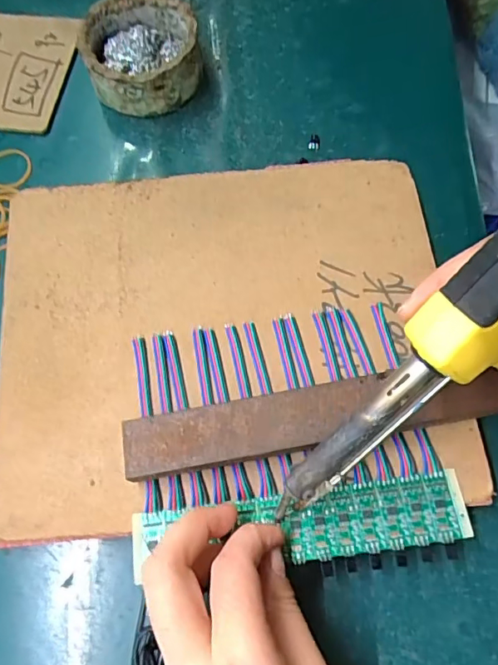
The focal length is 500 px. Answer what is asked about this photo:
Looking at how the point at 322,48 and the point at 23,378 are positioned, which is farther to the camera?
the point at 322,48

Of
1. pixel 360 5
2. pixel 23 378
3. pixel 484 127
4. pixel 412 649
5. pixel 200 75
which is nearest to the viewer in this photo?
pixel 412 649

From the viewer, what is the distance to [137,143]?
1.204 ft

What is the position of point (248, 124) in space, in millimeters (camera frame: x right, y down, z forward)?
(-1, -153, 367)

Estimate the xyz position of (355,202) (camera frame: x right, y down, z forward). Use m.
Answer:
(0.067, -0.082, 0.314)

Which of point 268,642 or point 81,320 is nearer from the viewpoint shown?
point 268,642

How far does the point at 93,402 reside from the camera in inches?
10.96

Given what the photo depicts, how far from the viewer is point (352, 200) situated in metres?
0.31

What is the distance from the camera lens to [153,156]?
0.36m

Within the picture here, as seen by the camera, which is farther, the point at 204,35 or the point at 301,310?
the point at 204,35

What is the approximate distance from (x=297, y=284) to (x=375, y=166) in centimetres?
9.6

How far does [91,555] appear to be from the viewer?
26.6 centimetres

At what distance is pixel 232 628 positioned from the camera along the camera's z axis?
0.600ft

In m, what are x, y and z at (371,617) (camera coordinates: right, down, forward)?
(0.061, 0.142, 0.250)

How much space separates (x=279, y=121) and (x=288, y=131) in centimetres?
1.3

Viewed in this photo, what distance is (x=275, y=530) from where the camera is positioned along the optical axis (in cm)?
23.3

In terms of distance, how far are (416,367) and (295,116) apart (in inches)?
9.27

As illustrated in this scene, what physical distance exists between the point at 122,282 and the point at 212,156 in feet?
0.40

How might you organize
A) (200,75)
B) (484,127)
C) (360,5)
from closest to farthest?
(200,75) < (360,5) < (484,127)

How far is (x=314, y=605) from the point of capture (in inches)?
9.94

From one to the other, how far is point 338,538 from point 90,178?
290 mm

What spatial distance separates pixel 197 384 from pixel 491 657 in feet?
0.65

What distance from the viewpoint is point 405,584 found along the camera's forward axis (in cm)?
25.4
